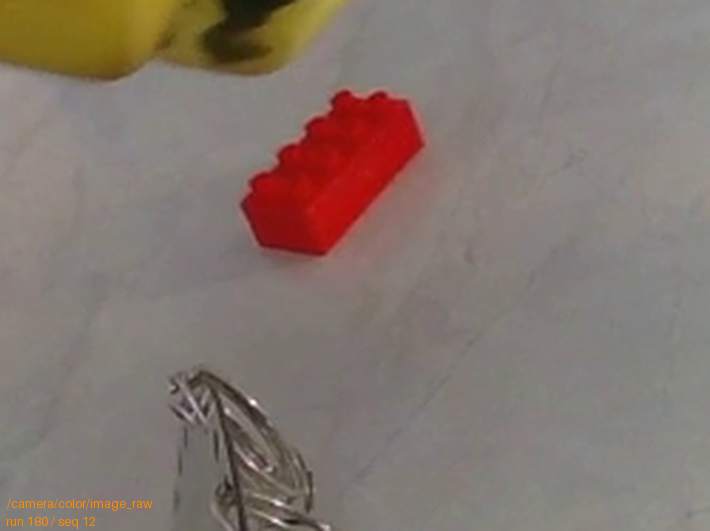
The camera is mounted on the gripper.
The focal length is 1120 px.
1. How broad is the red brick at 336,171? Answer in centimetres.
3.5 centimetres
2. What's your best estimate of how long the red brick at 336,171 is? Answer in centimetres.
7.0 centimetres
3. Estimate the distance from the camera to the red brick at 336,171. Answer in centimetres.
37.0 centimetres
